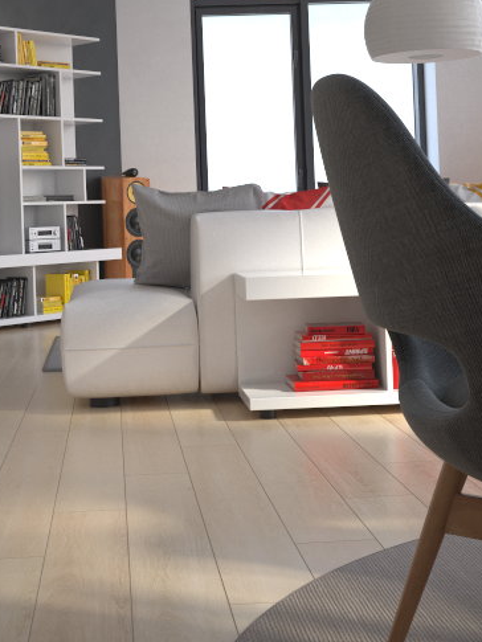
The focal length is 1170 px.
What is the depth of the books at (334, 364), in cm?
428.0
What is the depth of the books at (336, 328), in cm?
428.4
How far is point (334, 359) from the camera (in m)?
4.276
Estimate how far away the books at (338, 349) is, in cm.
430.5
